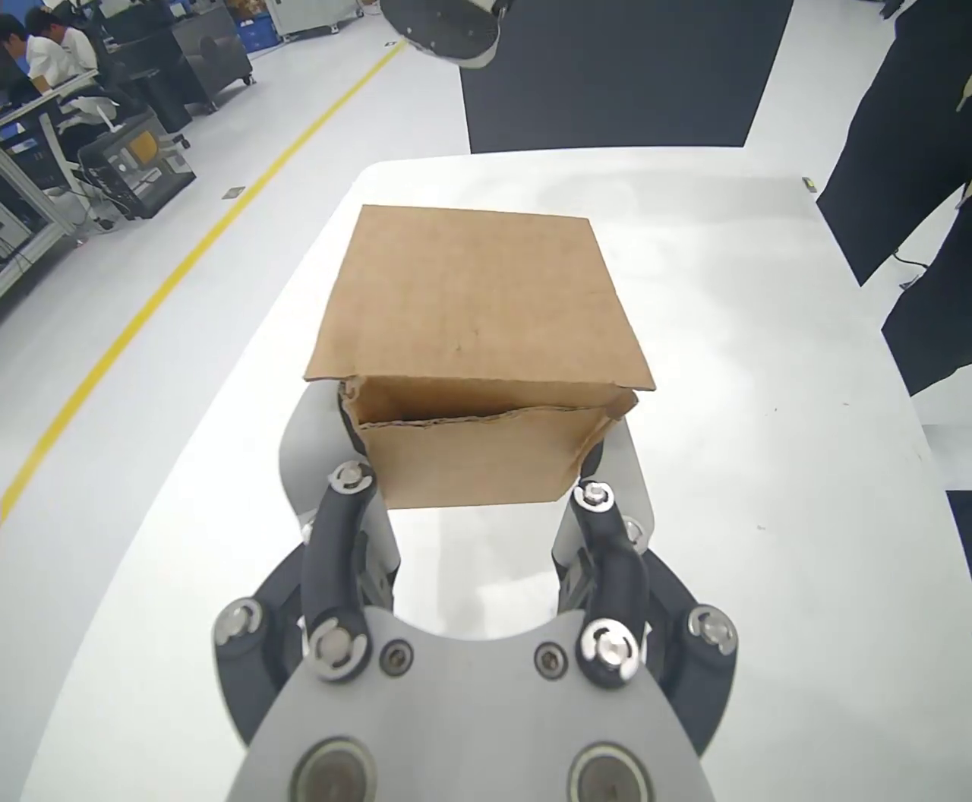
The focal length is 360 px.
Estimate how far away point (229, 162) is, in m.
2.29
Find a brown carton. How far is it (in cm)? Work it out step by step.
Pixel: (481, 343)
Endpoints: (313, 353), (647, 368)
Apparent size = √((647 − 313)² + (368 − 353)²) = 334 px
True size ≈ 8.3 cm
Depth = focal length × true size ÷ apparent size = 360 × 8.3 ÷ 334 = 8.9 cm
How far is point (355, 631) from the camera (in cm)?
6.4
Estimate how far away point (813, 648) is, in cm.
18.9
